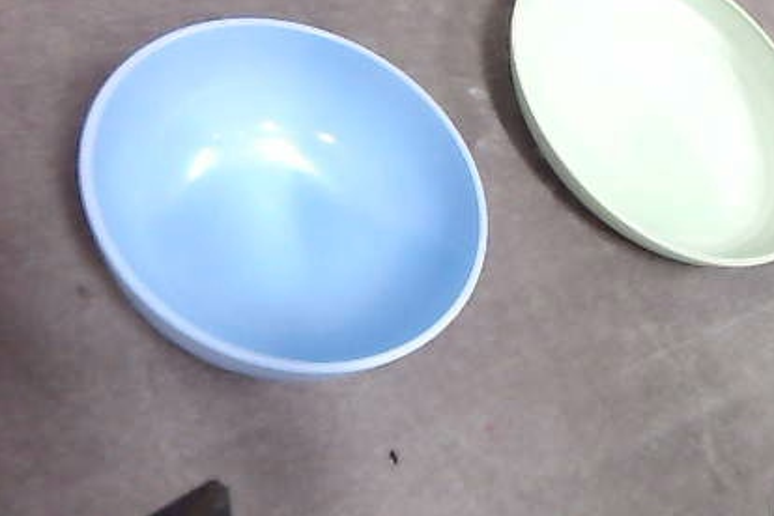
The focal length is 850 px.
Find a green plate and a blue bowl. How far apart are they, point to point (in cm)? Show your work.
Green plate: at (662, 100), depth: about 47.8 cm
Blue bowl: at (283, 200), depth: about 33.4 cm
Difference across the image: about 19.0 cm
Depth difference = 47.8 - 33.4 = 14.4 cm
Total distance = sqrt(difference across the image^2 + depth difference^2) = sqrt(19.0^2 + 14.4^2) = 23.8 cm
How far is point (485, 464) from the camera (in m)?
0.338
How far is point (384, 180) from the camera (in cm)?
34.3
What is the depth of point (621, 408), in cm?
38.0
